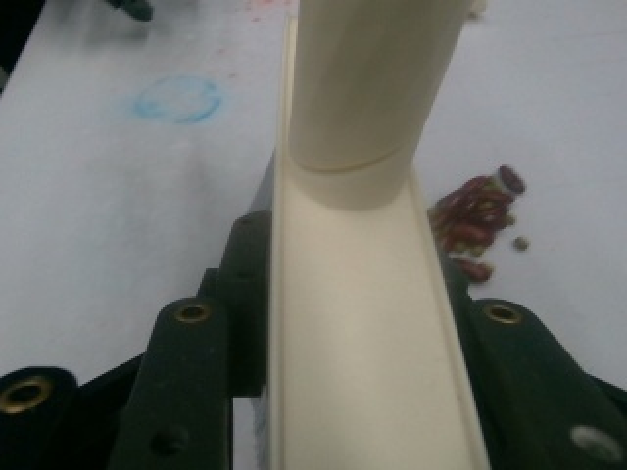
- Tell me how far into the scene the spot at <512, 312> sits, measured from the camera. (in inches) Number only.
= 3.0
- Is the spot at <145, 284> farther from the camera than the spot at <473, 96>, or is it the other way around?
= spot at <473, 96>
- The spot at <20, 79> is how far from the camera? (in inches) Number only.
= 9.8
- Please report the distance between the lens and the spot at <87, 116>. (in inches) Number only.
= 8.9
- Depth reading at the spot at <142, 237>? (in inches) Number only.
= 7.0
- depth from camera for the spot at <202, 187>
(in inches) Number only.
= 7.7
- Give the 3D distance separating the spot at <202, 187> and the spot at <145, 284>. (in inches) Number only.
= 2.1
